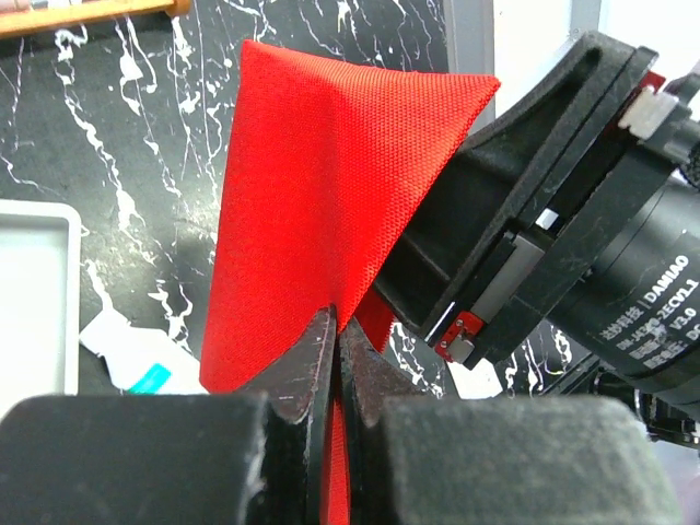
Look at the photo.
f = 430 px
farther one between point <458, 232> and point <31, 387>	point <31, 387>
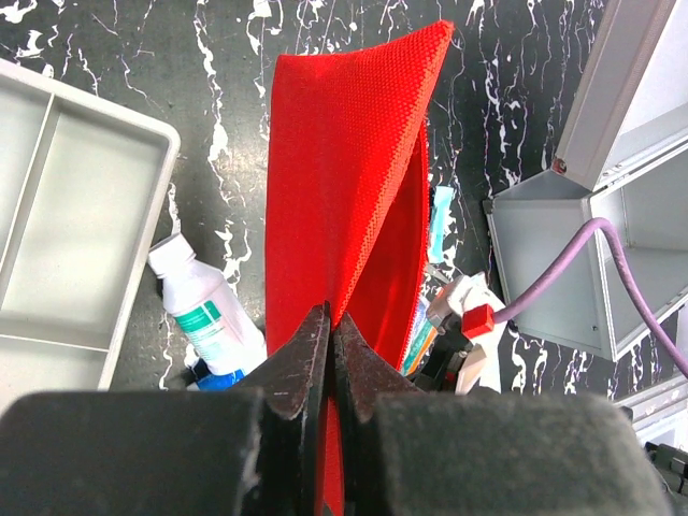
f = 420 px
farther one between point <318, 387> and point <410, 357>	point <410, 357>
